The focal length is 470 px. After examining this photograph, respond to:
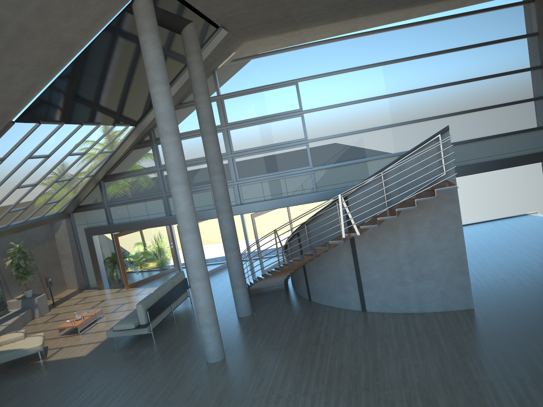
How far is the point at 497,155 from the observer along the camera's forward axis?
1432 centimetres

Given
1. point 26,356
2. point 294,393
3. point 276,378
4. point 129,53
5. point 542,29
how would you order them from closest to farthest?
point 294,393, point 276,378, point 129,53, point 26,356, point 542,29

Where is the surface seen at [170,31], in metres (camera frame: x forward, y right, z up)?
(10.24, -2.20, 3.75)

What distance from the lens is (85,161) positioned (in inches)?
537

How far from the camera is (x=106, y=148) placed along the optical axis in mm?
13917

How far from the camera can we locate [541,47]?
13.7m

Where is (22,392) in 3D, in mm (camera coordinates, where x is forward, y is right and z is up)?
(9304, -4926, -3740)

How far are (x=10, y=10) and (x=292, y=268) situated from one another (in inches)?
290

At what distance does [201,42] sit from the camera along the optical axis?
11.9 m

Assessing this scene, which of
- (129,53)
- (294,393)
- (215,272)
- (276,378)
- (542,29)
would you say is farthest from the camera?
(215,272)

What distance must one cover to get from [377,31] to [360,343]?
9.44 meters

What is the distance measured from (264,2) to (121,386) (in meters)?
8.67

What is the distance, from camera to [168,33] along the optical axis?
1028 centimetres

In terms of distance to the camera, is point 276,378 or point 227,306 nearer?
point 276,378

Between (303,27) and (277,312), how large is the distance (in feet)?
26.7

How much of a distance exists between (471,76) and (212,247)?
9.90m

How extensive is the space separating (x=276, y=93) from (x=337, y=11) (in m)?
2.97

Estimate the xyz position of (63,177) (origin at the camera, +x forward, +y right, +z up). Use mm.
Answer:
(13564, -6003, 757)

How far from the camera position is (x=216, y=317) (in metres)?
9.09

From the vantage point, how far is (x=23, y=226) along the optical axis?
14.6 m

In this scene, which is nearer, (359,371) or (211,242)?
(359,371)

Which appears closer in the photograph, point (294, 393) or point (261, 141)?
point (294, 393)

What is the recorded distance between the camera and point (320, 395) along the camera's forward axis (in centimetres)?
717
